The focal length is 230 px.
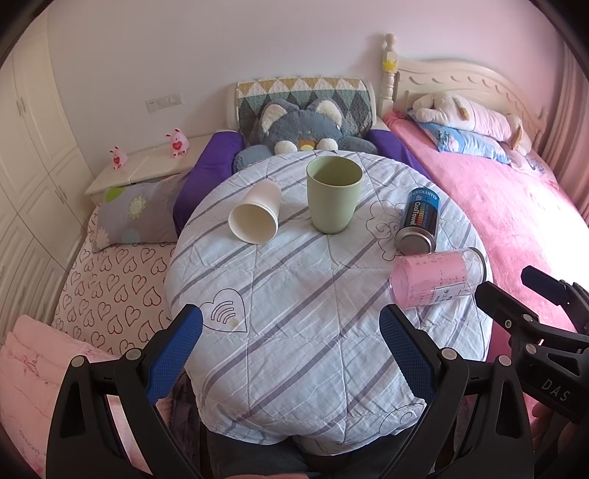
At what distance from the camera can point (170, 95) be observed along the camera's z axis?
1024 millimetres

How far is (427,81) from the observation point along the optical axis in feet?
2.904

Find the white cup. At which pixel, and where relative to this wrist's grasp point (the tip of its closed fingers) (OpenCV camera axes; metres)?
(255, 217), offset (-0.050, -0.071, 0.200)

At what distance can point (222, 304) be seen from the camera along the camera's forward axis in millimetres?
282

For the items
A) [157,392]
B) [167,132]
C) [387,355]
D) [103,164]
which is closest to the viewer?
[157,392]

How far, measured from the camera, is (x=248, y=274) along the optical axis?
313 mm

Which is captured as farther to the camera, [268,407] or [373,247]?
[373,247]

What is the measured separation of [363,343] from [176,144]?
1286 mm

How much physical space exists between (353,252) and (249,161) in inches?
28.21

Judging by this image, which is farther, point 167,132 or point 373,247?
point 167,132

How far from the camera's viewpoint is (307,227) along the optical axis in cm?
36.6

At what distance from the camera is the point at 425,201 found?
1.000ft

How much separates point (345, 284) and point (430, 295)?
11.6cm

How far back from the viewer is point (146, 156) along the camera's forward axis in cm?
119.6

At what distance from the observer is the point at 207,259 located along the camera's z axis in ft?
1.087

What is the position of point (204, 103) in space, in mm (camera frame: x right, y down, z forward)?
(-504, -819, 1091)

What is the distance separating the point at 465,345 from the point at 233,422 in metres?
0.334

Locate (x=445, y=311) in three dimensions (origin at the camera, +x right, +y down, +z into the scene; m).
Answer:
(0.216, 0.096, 0.249)
